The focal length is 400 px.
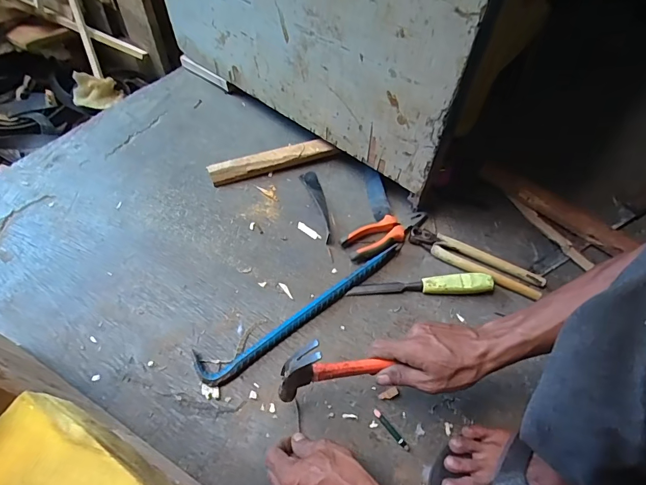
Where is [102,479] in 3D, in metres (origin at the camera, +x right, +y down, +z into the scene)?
(-0.131, 0.141, 0.238)

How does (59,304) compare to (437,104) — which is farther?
(59,304)

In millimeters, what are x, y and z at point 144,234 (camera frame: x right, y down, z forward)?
(-289, -13, 649)

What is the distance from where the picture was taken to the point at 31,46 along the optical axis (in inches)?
35.44

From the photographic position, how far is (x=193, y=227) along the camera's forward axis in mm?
664

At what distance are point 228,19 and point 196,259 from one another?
40.0 centimetres

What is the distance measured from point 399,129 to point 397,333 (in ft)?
0.983

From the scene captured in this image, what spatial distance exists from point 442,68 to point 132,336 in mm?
542

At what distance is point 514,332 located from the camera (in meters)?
0.424

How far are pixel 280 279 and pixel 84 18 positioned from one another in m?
0.811

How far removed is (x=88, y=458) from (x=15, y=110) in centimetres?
97.2

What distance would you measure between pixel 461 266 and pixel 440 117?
0.815 feet

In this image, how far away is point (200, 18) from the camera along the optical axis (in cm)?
70.9

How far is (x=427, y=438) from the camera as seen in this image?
0.517m

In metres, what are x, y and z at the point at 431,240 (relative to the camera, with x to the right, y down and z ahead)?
(0.180, -0.004, 0.664)

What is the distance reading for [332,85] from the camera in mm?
614

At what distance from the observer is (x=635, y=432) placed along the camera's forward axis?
282 millimetres

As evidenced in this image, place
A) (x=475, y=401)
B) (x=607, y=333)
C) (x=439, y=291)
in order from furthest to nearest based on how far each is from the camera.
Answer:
(x=439, y=291) → (x=475, y=401) → (x=607, y=333)

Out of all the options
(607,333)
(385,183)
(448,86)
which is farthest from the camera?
(385,183)

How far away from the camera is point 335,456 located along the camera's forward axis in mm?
429

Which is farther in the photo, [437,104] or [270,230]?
[270,230]

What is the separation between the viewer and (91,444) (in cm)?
24.9

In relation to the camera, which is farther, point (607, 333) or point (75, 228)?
point (75, 228)
